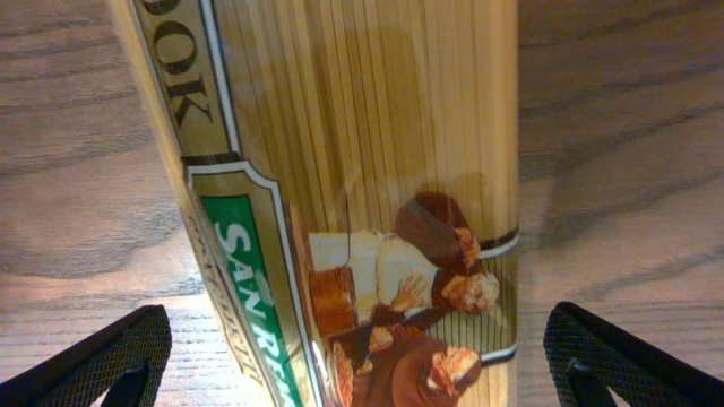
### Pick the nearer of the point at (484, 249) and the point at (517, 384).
That's the point at (484, 249).

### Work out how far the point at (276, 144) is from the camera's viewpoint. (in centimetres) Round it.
Approximately 6 centimeters.

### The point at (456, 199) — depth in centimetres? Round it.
The camera is 7 centimeters from the point at (456, 199).

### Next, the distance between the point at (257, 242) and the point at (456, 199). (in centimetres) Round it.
That's roughly 4 centimeters.

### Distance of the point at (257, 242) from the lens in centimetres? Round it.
About 7 centimeters from the camera.

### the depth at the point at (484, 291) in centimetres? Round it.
Roughly 8 centimeters from the viewpoint.

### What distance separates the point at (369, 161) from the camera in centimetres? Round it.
7 centimeters from the camera.

